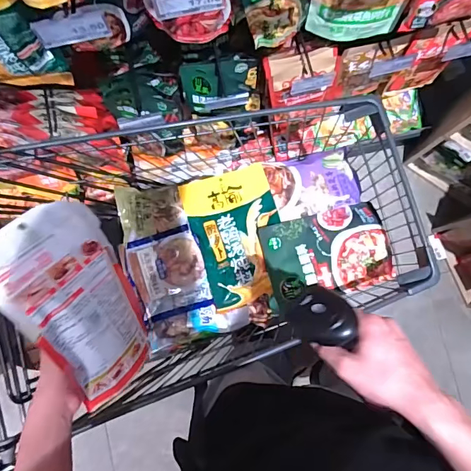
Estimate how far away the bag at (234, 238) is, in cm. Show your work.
Opposite edges: (212, 176), (252, 302)
Physical span ≈ 28.7 cm
Span in pixels = √((252 − 212)² + (302 − 176)²) = 132 px
Focal length ≈ 410 px
Depth = focal length × physical span / span in pixels = 410 × 28.7 / 132 = 89.1 cm
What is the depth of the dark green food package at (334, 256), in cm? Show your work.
Opposite edges: (267, 271), (387, 237)
Physical span ≈ 25.9 cm
Span in pixels = √((387 − 267)² + (271 − 237)²) = 125 px
Depth = focal length × physical span / span in pixels = 410 × 25.9 / 125 = 85.0 cm
